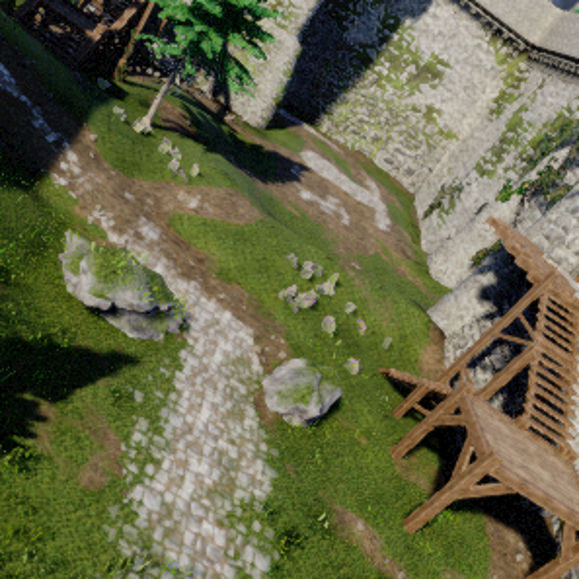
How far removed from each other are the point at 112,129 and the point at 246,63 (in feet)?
61.8

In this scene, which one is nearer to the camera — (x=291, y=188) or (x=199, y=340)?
(x=199, y=340)

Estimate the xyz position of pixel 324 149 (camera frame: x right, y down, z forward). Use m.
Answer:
(2.19, -10.01, 46.59)

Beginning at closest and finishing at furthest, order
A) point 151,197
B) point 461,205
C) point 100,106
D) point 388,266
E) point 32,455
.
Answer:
point 32,455 → point 151,197 → point 100,106 → point 388,266 → point 461,205

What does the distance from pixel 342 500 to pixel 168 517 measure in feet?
18.8

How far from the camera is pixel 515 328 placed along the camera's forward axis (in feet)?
86.2

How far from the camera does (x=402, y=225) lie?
43.6 m

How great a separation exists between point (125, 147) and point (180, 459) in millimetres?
15330

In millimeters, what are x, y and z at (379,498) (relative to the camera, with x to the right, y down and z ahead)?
(2398, 5871, 17678)

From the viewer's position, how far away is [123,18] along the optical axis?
1234 inches

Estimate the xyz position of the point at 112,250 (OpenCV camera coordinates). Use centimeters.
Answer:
(-551, -118, 1866)

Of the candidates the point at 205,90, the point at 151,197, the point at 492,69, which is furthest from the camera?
the point at 492,69

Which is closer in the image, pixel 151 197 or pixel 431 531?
pixel 431 531

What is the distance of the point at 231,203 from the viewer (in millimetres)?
26729

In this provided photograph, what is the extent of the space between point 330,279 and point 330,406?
837 centimetres

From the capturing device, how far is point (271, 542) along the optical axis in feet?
45.1

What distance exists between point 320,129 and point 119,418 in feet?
134

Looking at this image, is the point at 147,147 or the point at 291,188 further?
the point at 291,188

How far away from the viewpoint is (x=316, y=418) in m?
18.8

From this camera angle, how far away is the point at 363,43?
163 ft

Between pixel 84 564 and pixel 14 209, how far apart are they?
1037 cm

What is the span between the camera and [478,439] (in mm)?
16756

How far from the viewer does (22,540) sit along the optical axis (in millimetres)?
9979
